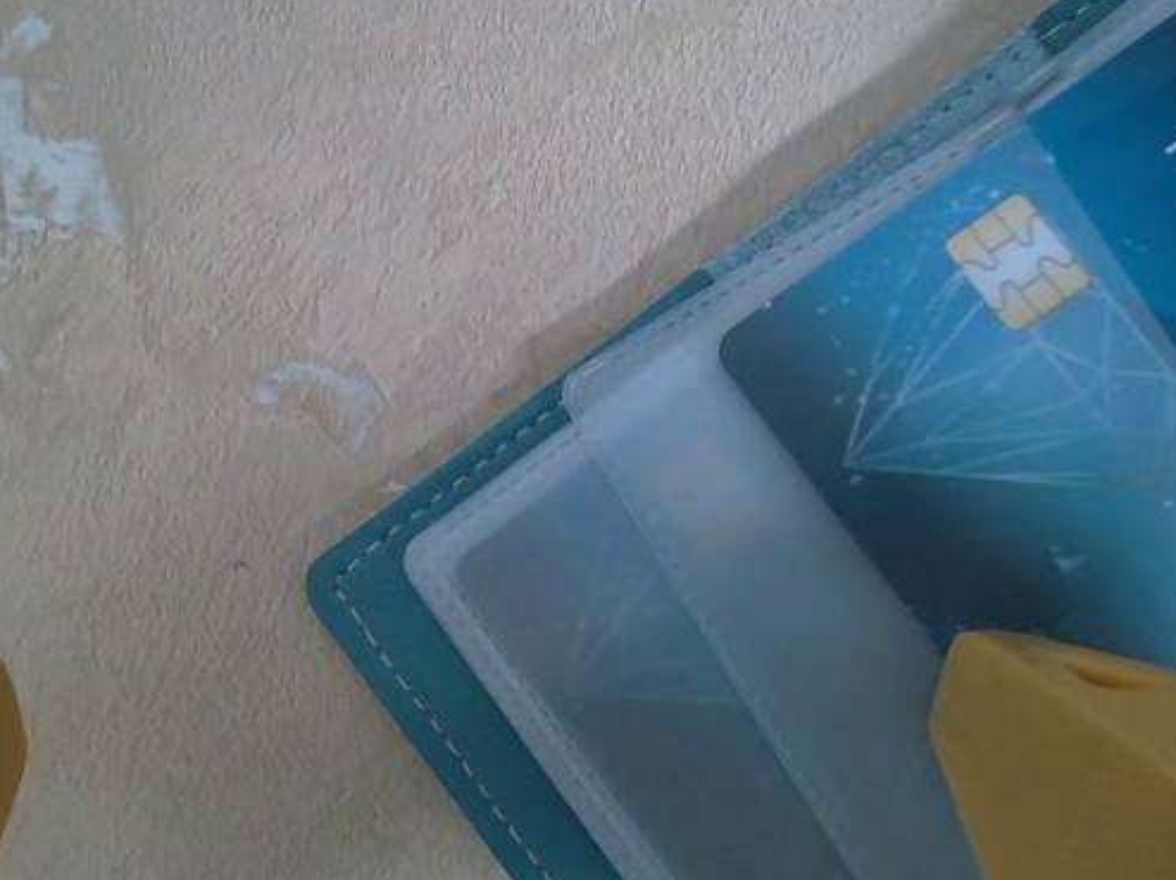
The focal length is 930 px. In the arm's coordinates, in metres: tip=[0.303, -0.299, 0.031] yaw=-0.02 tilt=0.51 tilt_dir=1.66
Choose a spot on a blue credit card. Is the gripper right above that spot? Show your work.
Blue credit card: at (996, 384)
Where the gripper would land: (472, 659)
Gap right in the image ~ 0.054 m
Gap up in the image ~ 0.030 m
Image right, in the arm's axes = (cos(yaw), sin(yaw)) = (cos(-0.02), sin(-0.02)) = (1.000, -0.020)
Image up, in the arm's axes = (-sin(yaw), cos(yaw)) = (0.020, 1.000)
Move = gap right * image right + gap up * image up = 0.054 * (1.000, -0.020) + 0.030 * (0.020, 1.000) = (0.055, 0.029) m
Target = tip + move = (0.303, -0.299) + (0.055, 0.029) = (0.358, -0.270) m
Distance to move = sqrt(0.055**2 + 0.029**2) = 0.062 m
Lined up (within 0.02 m)? 0.062 >= 0.02, so no
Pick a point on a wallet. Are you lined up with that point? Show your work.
Wallet: at (655, 624)
Where the gripper would land: (472, 659)
Gap right in the image ~ 0.020 m
Gap up in the image ~ 0.004 m
Image right, in the arm's axes = (cos(yaw), sin(yaw)) = (cos(-0.02), sin(-0.02)) = (1.000, -0.020)
Image up, in the arm's axes = (-sin(yaw), cos(yaw)) = (0.020, 1.000)
Move = gap right * image right + gap up * image up = 0.020 * (1.000, -0.020) + 0.004 * (0.020, 1.000) = (0.020, 0.004) m
Target = tip + move = (0.303, -0.299) + (0.020, 0.004) = (0.323, -0.295) m
Distance to move = sqrt(0.020**2 + 0.004**2) = 0.02040 m
Lined up (within 0.02 m)? 0.02040 >= 0.02, so no
